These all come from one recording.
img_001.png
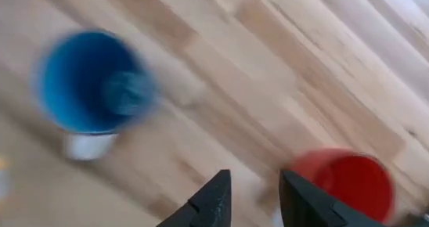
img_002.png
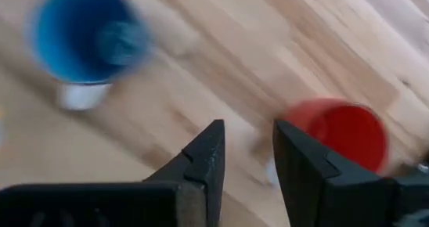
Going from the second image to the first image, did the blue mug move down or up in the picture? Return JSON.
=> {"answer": "down"}
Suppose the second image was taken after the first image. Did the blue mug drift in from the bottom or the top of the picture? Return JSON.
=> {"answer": "the bottom"}
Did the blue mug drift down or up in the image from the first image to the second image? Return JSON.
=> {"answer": "up"}
